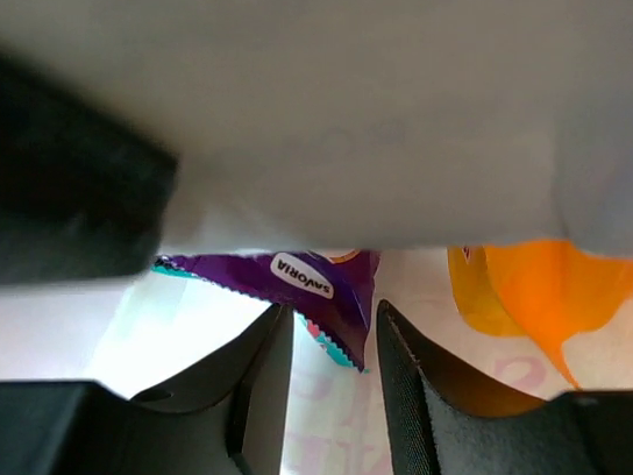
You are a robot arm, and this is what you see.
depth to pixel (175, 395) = 7.4cm
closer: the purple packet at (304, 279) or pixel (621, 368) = the purple packet at (304, 279)
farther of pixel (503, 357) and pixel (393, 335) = pixel (503, 357)
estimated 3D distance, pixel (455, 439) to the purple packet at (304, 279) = 8.9cm
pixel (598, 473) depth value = 2.9cm
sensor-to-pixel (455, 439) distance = 4.7cm
